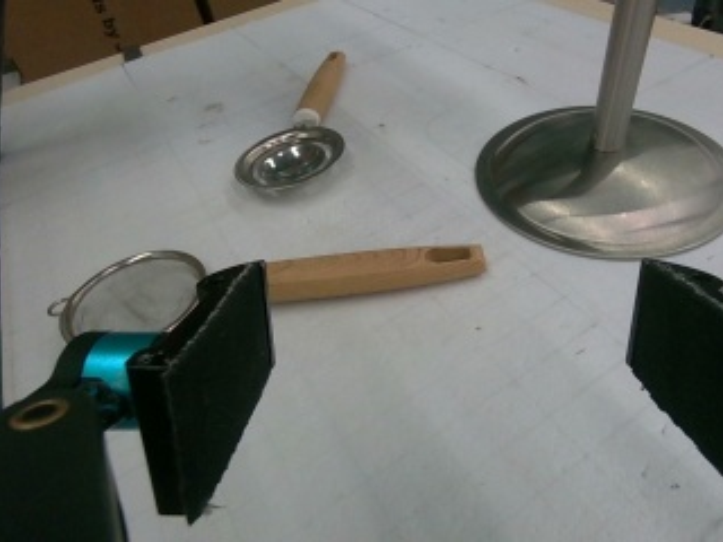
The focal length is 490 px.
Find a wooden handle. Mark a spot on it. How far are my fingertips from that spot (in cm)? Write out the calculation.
Where the fingertips would meet: at (438, 307), depth ≈ 11.2 cm
Wooden handle: at (355, 274), depth ≈ 23.3 cm
Forward = object depth − fingertip depth = 23.3 − 11.2 = 12.1 cm
Right of the fingertips ≈ -2.9 cm
Down from the fingertips ≈ -0.7 cm
Total distance = √(forward² + right² + down²) = √(12.1² + (-2.9)² + (-0.7)²) = 12.5 cm
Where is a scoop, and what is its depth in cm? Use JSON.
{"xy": [294, 154], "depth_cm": 32.4}
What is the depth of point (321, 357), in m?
0.221
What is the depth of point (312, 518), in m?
0.172
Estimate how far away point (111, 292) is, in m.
0.268
